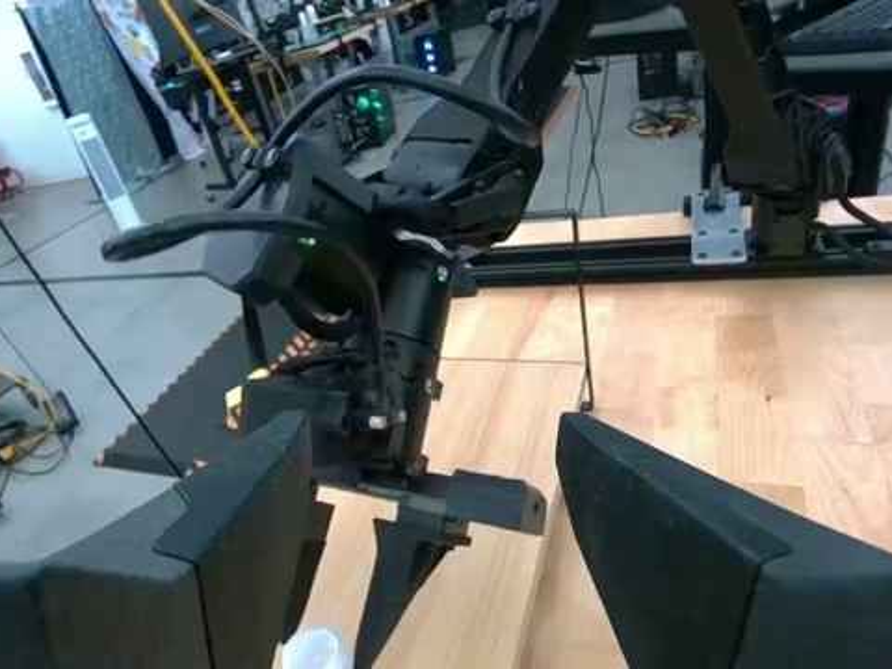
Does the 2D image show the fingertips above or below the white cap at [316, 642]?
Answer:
Above.
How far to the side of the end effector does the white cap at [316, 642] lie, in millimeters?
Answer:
Left: 39 mm.
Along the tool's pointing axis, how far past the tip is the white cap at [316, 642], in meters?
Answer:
0.121 m.
